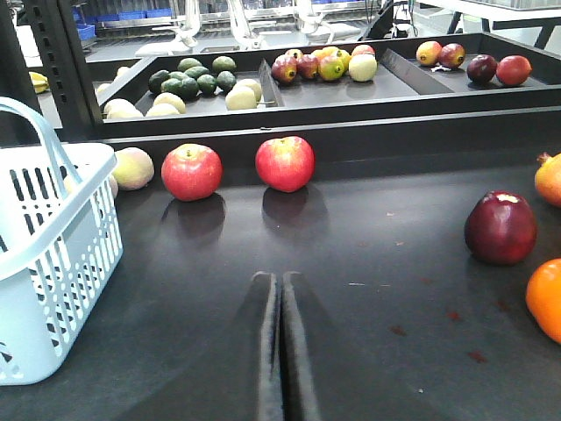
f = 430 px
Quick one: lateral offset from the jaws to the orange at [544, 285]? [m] Best guess: 0.258 metres to the right.
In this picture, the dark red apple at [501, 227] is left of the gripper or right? It's right for the dark red apple at [501, 227].
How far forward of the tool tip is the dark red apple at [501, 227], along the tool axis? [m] Still 0.342 metres.
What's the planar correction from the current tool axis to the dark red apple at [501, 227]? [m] You'd move 0.256 metres to the right and 0.138 metres down.
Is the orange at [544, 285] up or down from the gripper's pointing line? In the gripper's own frame, pointing straight at the orange at [544, 285] requires the gripper to move down.
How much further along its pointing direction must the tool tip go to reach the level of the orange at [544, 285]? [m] About 0.255 metres, forward only.
